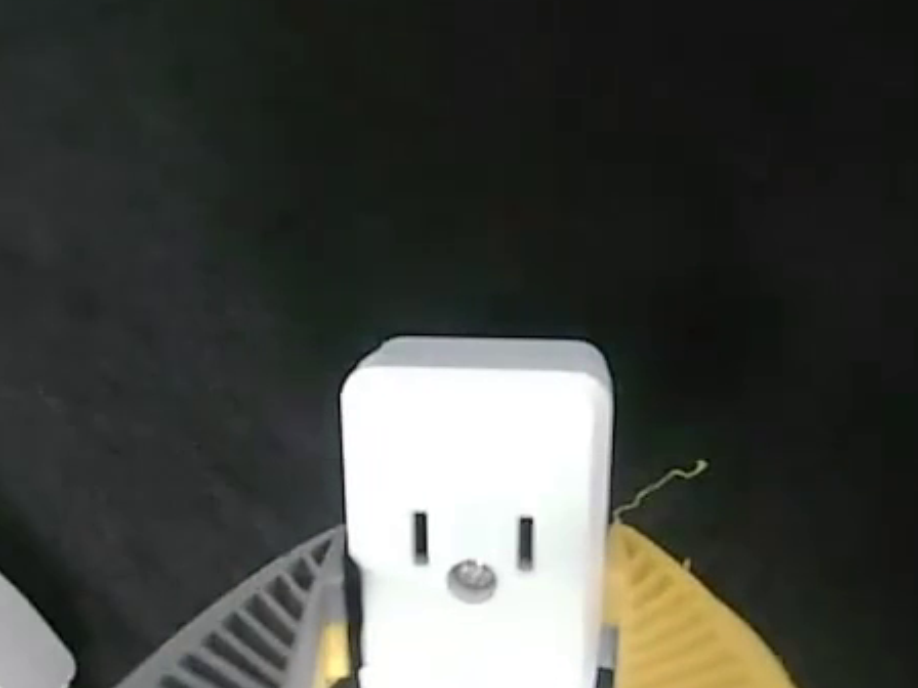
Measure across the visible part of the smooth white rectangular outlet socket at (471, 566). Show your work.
Actual size: about 3.0 cm
Endpoints: (359, 566), (603, 566)
Apparent size = 603 - 359 = 244 px
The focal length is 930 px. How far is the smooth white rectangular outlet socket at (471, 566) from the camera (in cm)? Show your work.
Depth = focal length * actual size / apparent size = 930 * 3.0 / 244 = 11.4 cm
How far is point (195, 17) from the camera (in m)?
0.124
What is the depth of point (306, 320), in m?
0.137
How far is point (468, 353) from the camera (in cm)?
11.3
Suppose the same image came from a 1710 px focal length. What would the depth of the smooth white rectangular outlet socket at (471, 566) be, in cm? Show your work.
Depth = focal length * actual size / apparent size = 1710 * 3.0 / 244 = 21.0 cm
